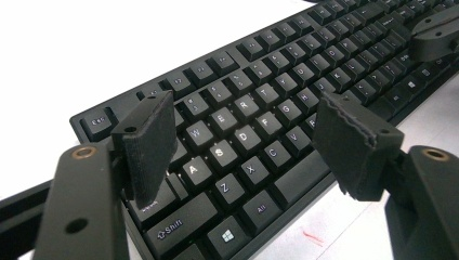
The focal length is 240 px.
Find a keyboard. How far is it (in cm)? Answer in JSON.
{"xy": [249, 174], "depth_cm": 13.9}
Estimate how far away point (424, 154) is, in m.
0.067
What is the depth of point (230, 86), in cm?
16.9
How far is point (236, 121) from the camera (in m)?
0.152
